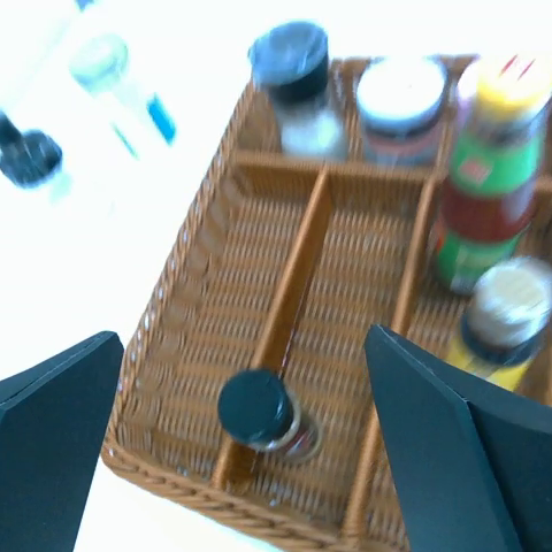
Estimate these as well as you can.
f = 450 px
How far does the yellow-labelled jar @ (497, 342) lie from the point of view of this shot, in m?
0.203 metres.
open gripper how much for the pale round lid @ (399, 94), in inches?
2.4 inches.
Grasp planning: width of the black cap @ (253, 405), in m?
0.040 metres.
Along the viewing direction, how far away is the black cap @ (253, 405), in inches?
9.8 inches.
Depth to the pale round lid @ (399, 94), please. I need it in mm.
327 millimetres.
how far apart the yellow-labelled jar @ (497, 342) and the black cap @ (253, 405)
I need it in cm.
12.6 centimetres.
